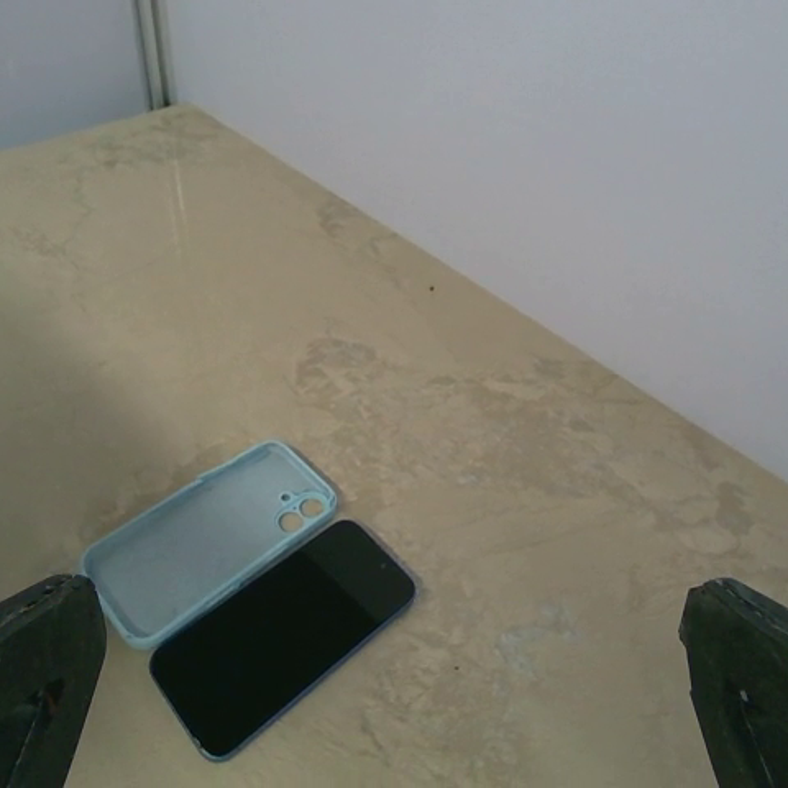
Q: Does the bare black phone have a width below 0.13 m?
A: Yes.
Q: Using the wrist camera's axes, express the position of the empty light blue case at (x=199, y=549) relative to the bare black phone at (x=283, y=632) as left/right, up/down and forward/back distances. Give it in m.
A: Left by 0.06 m, up by 0.04 m, forward by 0.04 m.
